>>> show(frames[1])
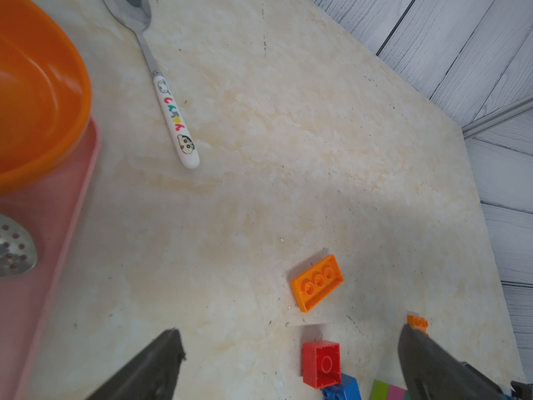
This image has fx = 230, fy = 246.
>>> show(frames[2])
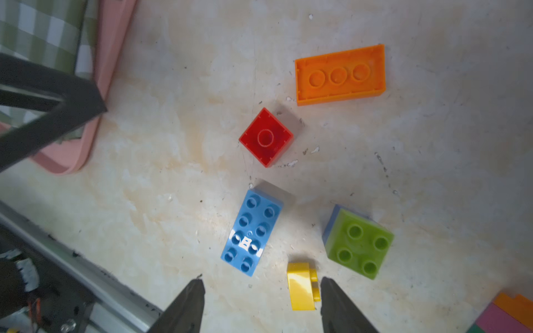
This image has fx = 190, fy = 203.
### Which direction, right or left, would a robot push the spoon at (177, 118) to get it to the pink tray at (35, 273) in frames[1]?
Left

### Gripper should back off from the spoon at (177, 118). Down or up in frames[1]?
Down

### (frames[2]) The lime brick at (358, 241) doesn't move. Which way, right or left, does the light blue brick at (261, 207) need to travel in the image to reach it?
Right

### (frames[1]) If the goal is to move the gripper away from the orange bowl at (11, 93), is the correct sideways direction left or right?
Right

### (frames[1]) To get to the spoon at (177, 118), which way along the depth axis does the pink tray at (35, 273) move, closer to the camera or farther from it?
Farther

